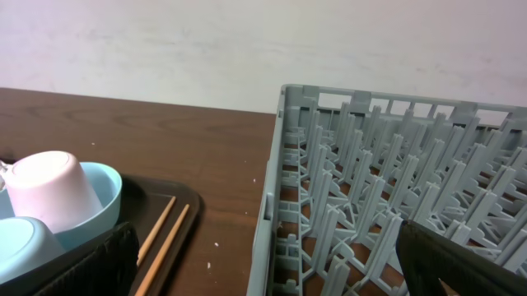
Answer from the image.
* **fingertip-to-small light blue bowl at pixel (103, 176) distance:** 0.291 m.
